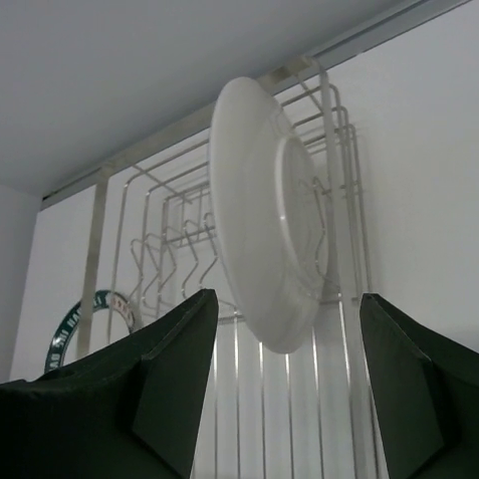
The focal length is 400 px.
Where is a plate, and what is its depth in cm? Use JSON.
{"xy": [269, 210], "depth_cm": 23.0}
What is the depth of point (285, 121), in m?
0.285
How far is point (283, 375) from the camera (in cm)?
38.6
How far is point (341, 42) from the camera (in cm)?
46.2
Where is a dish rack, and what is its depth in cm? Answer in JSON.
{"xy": [287, 417], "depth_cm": 37.2}
